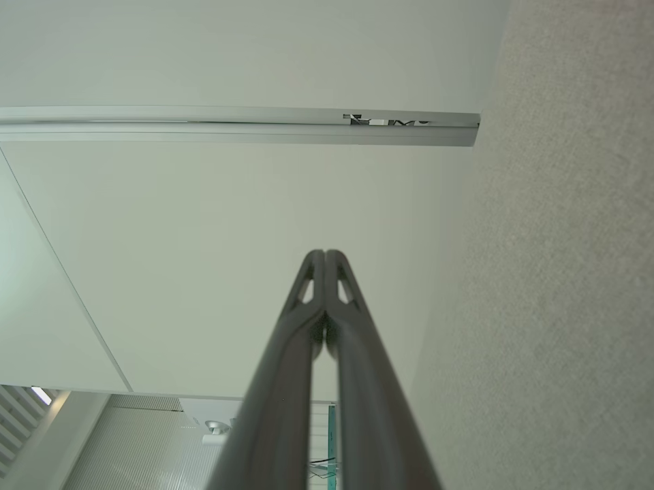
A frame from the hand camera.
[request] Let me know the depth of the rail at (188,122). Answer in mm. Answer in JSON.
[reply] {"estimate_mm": 652}
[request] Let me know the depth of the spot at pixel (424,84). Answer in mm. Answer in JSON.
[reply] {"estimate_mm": 603}
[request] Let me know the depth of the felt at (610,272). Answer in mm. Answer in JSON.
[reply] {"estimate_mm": 168}
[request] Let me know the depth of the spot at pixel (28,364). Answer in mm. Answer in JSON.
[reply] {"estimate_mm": 1095}
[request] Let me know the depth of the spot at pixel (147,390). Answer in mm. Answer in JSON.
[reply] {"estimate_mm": 1135}
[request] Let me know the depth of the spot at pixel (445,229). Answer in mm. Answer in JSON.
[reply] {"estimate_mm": 761}
